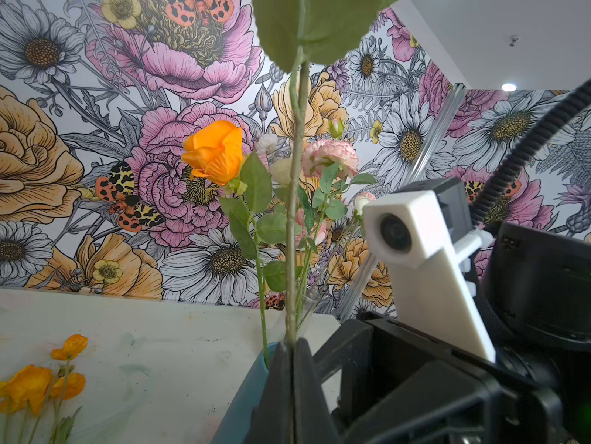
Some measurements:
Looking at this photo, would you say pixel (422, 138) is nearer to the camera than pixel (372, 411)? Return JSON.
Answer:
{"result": false}
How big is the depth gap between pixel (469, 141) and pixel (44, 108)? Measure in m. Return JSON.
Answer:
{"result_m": 0.407}
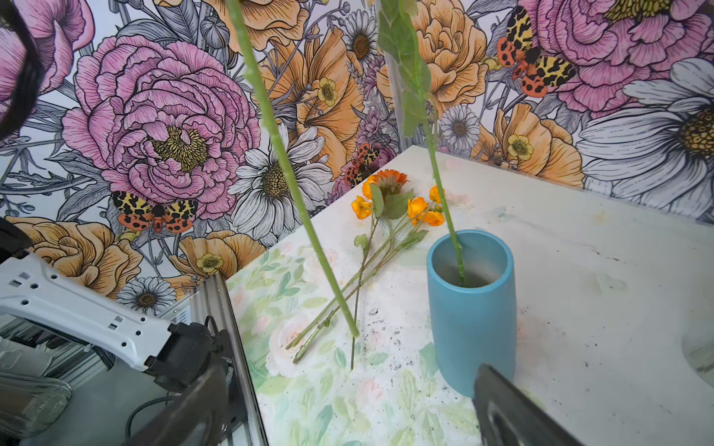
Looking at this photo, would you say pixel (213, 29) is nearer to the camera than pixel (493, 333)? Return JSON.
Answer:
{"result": false}
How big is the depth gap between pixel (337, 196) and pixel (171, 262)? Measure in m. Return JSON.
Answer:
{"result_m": 0.186}
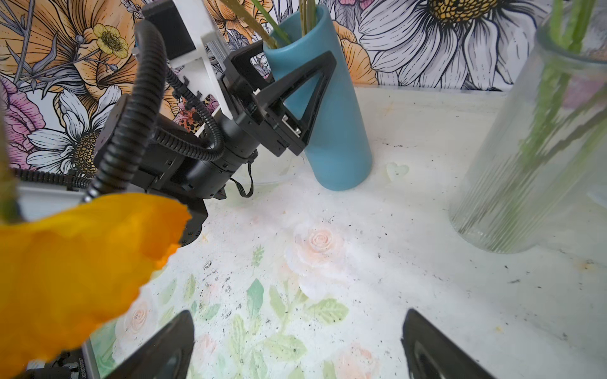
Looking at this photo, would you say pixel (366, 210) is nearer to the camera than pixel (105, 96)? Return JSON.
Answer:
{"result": true}
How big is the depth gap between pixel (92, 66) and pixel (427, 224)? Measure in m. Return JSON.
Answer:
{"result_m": 0.207}
